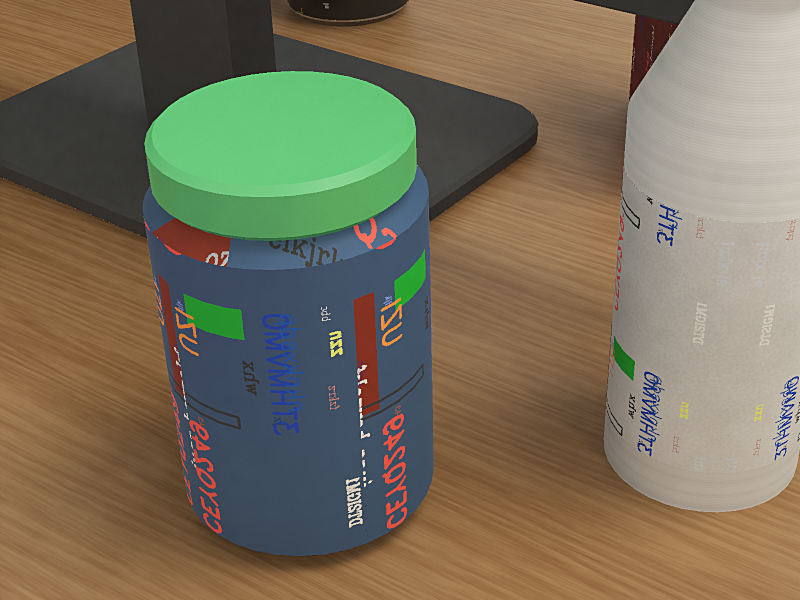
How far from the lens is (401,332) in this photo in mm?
341

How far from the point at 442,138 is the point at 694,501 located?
23.1 cm

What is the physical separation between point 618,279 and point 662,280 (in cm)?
2.3

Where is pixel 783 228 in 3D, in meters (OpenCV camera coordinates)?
(0.096, -0.018, 0.332)

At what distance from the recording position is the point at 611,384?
0.391 metres

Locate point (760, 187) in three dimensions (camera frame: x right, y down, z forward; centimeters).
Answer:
(8.8, -2.7, 32.5)

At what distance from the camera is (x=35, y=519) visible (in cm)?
38.9

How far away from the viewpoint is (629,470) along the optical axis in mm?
392

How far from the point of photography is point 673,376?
362 millimetres

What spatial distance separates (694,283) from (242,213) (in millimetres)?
119

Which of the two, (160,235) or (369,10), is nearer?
(160,235)

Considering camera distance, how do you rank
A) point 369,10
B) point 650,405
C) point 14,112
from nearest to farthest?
point 650,405, point 14,112, point 369,10

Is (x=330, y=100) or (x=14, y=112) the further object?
(x=14, y=112)

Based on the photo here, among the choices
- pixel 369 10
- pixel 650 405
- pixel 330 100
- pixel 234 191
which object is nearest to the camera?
pixel 234 191

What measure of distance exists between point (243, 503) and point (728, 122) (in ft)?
0.527

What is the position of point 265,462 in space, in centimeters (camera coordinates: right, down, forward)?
(-3.5, 4.3, 34.8)

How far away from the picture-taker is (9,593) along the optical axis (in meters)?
0.365

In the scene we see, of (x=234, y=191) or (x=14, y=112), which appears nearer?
(x=234, y=191)

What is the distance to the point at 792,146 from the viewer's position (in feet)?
1.054

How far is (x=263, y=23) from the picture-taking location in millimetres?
531

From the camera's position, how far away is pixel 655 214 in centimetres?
34.2

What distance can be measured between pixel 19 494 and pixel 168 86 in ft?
0.706

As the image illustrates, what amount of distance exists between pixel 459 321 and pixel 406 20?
0.281 m
